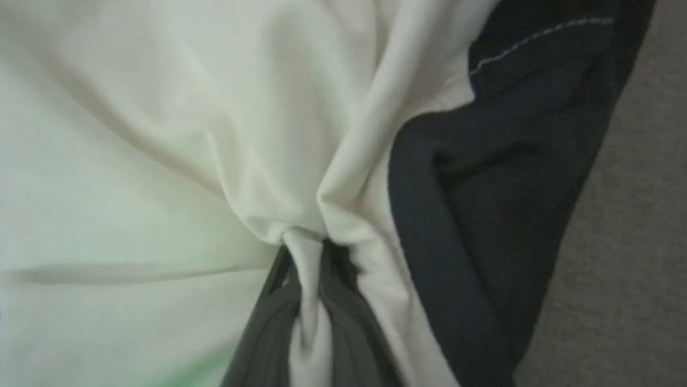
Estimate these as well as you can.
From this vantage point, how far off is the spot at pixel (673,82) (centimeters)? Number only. 11.2
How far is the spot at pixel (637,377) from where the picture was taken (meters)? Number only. 0.089
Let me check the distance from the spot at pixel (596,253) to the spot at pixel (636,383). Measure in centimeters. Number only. 3.5
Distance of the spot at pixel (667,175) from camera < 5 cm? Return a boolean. false
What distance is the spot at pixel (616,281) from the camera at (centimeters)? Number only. 9.9
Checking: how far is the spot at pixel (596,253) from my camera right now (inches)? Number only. 4.0
